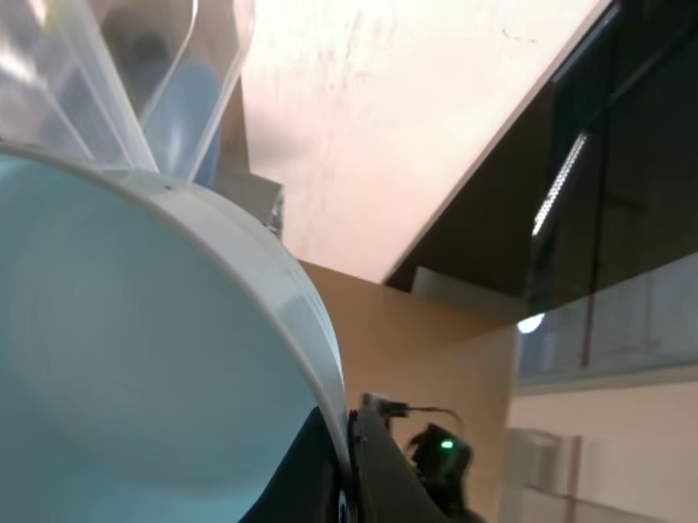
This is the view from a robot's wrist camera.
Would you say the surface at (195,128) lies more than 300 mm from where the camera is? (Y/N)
N
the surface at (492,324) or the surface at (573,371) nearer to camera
the surface at (492,324)
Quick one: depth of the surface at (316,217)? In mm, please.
around 1018 mm
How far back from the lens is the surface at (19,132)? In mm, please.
around 225 mm
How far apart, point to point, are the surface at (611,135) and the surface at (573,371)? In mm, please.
around 988 mm
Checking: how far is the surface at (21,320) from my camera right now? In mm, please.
around 127 mm
